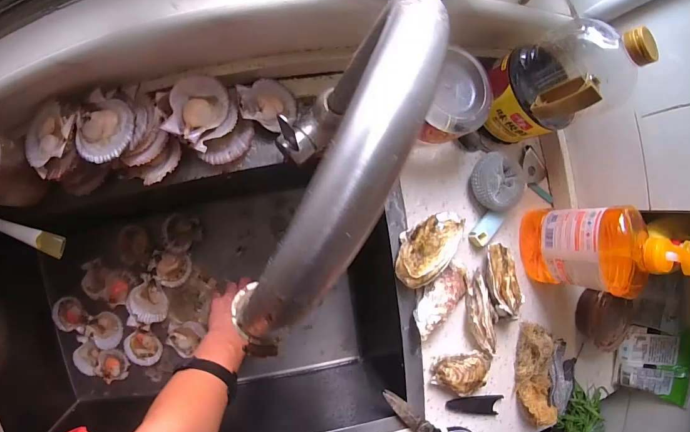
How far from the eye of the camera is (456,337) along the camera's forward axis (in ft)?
1.587

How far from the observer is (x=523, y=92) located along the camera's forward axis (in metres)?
0.387

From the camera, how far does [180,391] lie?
0.323 meters

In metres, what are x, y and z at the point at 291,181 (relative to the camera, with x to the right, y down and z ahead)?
(-0.095, -0.064, 0.691)

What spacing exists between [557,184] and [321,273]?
0.512m

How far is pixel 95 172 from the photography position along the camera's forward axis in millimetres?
357

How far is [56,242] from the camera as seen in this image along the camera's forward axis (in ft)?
1.227

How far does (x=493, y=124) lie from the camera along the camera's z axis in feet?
1.526

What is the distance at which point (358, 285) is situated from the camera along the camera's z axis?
0.662m

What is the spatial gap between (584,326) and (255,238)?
0.590m

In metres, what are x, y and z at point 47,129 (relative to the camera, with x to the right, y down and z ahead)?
(-0.305, -0.107, 0.310)

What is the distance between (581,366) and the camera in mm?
538

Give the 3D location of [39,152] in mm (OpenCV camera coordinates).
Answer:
(-313, -82, 307)

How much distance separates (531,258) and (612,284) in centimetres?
14.0

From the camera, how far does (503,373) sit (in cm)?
50.2

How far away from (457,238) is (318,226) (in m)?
0.352

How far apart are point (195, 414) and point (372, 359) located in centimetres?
40.8
